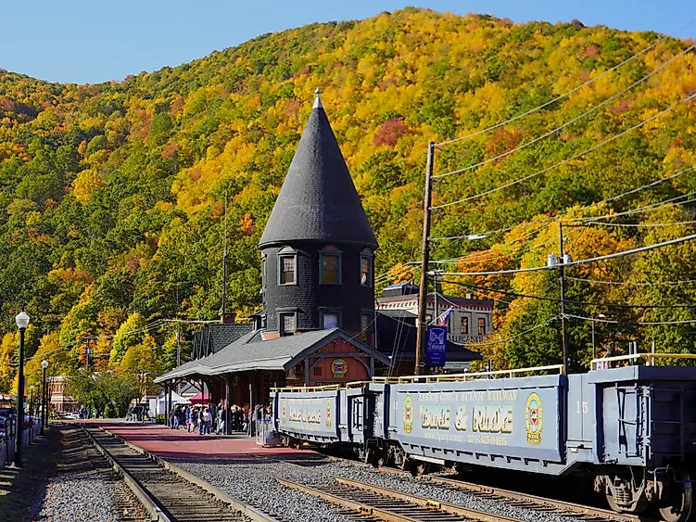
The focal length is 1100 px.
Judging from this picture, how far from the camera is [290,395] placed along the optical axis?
37.4 m

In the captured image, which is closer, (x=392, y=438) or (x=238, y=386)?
(x=392, y=438)

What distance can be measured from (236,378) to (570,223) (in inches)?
1276

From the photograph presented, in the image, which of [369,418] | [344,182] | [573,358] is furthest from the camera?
[573,358]

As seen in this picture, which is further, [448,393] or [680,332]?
[680,332]

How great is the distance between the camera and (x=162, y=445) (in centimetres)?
4164

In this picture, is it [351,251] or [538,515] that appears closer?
[538,515]

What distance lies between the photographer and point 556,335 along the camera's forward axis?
226 feet

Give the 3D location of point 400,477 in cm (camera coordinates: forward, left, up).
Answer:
(2500, -120, -494)

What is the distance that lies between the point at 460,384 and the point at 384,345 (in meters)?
30.5

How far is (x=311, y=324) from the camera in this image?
49747mm

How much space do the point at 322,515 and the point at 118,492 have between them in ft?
21.1

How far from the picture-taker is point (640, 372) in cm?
1494

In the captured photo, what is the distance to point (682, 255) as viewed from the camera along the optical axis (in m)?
62.3

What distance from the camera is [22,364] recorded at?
31.6 meters

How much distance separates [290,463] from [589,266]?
48.0 m

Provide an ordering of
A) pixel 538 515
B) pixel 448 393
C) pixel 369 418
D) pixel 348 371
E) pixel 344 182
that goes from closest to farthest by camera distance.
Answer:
pixel 538 515
pixel 448 393
pixel 369 418
pixel 348 371
pixel 344 182

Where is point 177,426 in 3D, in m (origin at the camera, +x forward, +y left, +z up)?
(64.46, 9.99, -9.67)

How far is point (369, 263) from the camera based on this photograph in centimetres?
5158

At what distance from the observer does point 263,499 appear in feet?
66.0

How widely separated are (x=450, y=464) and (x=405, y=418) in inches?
94.8

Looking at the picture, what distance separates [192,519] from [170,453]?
18379 millimetres

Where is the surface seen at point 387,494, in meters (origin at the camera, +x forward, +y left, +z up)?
(20.37, -0.74, -4.34)
